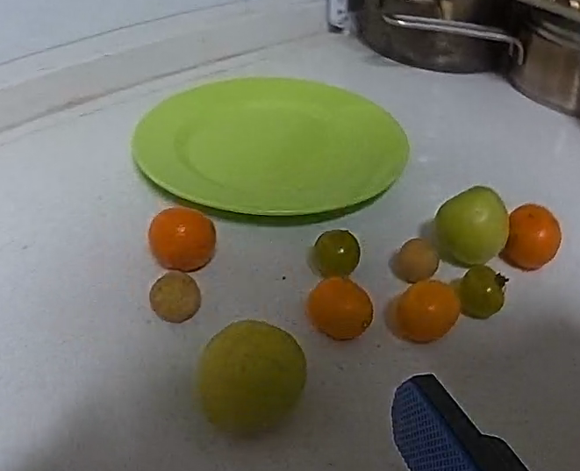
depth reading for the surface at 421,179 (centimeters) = 42.3
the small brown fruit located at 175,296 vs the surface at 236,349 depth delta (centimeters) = 5.8
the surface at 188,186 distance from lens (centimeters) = 37.1
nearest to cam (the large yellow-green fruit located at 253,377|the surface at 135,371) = large yellow-green fruit located at 253,377
